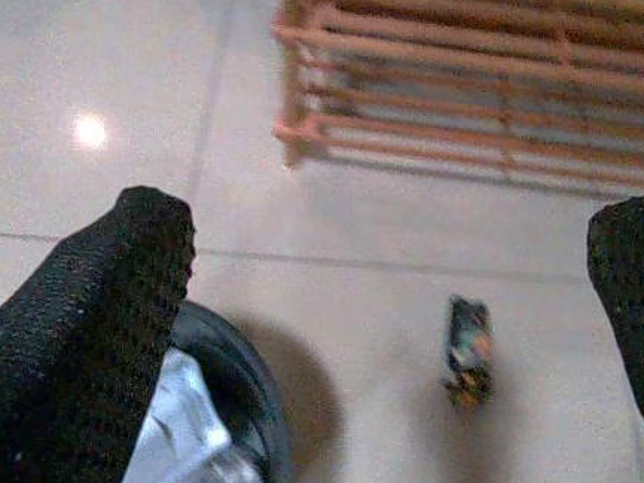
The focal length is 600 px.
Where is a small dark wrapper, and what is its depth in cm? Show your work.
Location: (467, 324)
Edge pixels: (468, 300), (468, 407)
Size in the image = 407 - 300 = 107 px
True size ~ 11.6 cm
Depth = focal length * true size / size in the image = 600 * 11.6 / 107 = 65.0 cm
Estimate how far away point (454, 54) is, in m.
0.57
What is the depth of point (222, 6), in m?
0.91
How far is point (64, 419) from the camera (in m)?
0.06
